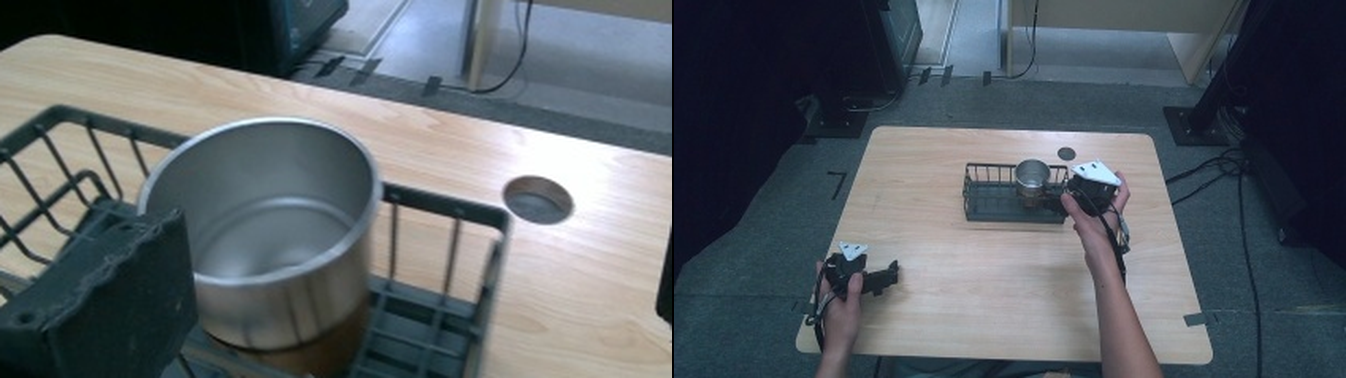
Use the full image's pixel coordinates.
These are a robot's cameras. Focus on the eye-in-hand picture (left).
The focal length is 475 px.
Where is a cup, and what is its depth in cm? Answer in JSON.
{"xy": [267, 230], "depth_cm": 20.3}
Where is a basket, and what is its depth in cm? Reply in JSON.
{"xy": [437, 368], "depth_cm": 21.9}
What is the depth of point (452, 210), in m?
0.19
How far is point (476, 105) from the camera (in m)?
1.66
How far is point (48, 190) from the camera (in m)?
0.34
